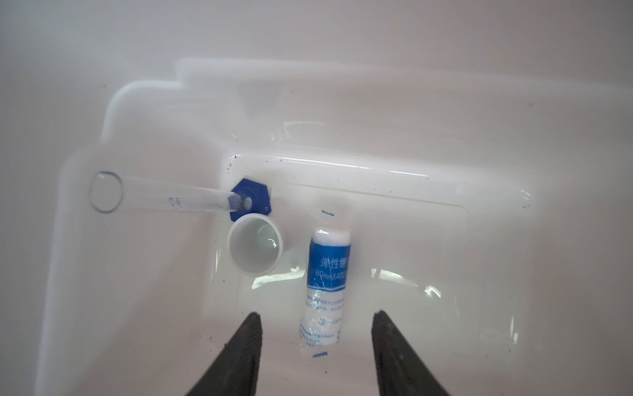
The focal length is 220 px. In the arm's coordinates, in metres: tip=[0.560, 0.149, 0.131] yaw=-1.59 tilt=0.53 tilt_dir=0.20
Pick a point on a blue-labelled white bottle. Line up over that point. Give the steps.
Blue-labelled white bottle: pixel (327, 284)
Spot straight below the gripper: (324, 273)
Offset right in the picture ~ 0.002 m
Offset up in the picture ~ -0.008 m
Picture right, in the arm's axes = (cos(yaw), sin(yaw)) = (cos(-1.59), sin(-1.59)) = (-0.019, -1.000)
Picture up, in the arm's axes = (-sin(yaw), cos(yaw)) = (1.000, -0.019)
Move = offset right * picture right + offset up * picture up = 0.002 * (-0.019, -1.000) + (-0.008) * (1.000, -0.019) = (-0.008, -0.002) m
Goal = tip + move = (0.560, 0.149) + (-0.008, -0.002) = (0.552, 0.147) m
Length of the move = sqrt((-0.008)**2 + (-0.002)**2) = 0.008 m
Lined up to begin with (within 0.02 m)? 0.008 < 0.02, so yes
